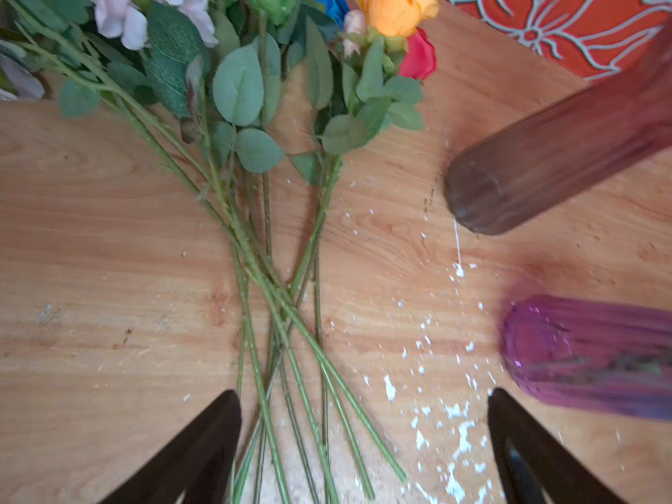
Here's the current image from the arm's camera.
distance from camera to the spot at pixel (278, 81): 25.0 centimetres
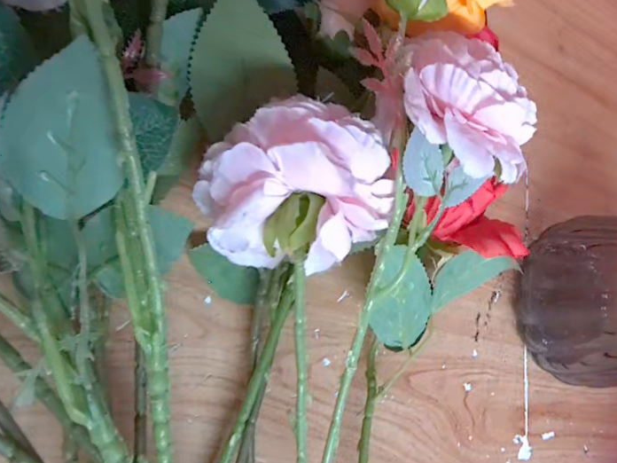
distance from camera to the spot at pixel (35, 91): 21.5 centimetres
